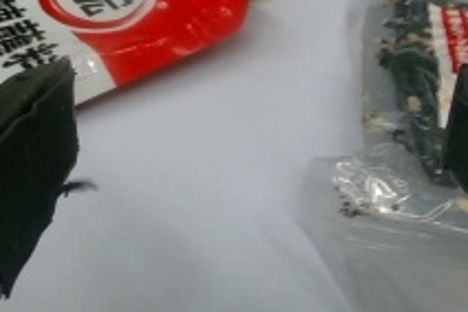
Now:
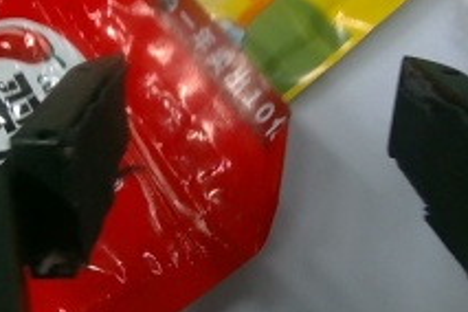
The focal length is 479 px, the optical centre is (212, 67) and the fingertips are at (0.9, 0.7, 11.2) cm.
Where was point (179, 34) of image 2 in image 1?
out of view
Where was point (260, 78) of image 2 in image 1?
out of view
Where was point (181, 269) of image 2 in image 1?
[194, 34]
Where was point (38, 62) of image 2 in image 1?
out of view
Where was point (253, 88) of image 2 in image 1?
out of view
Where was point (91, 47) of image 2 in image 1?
out of view
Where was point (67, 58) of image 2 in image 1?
out of view
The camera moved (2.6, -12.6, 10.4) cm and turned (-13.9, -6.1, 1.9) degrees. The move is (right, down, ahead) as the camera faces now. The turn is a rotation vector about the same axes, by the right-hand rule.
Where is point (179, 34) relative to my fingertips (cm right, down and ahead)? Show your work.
Same point in image 1: out of view, so can't triangulate
Depth by eye ≈ 15.4 cm
Right of the camera = (x - centre x) × depth / focal length = (179 - 212) × 15.4 / 479 = -1.1 cm
Down from the camera = (y - centre y) × depth / focal length = (34 - 67) × 15.4 / 479 = -1.1 cm
From the fingertips = (right, down, depth) - fingertips = (-1.1, -1.1, 15.4) - (0.9, 0.7, 11.2) = (-2.0, -1.8, 4.2) cm
Between the fingers? no
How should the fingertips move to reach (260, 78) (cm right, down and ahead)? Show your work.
Same point in image 1: out of view, so can't triangulate
Depth by eye ≈ 14.0 cm
Right of the camera = (x - centre x) × depth / focal length = (260 - 212) × 14.0 / 479 = 1.4 cm
Down from the camera = (y - centre y) × depth / focal length = (78 - 67) × 14.0 / 479 = 0.3 cm
From the fingertips = (right, down, depth) - fingertips = (1.4, 0.3, 14.0) - (0.9, 0.7, 11.2) = (0.5, -0.4, 2.8) cm
Between the fingers? no
